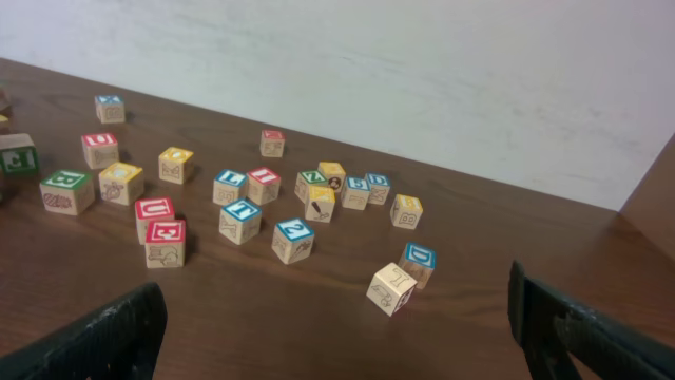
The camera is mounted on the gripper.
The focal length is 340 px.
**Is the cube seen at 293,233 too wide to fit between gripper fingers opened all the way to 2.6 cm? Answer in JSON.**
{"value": true}

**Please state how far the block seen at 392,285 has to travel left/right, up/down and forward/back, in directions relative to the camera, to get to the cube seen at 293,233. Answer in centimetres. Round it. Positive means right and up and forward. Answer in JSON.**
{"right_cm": -9, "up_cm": 4, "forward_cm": 3}

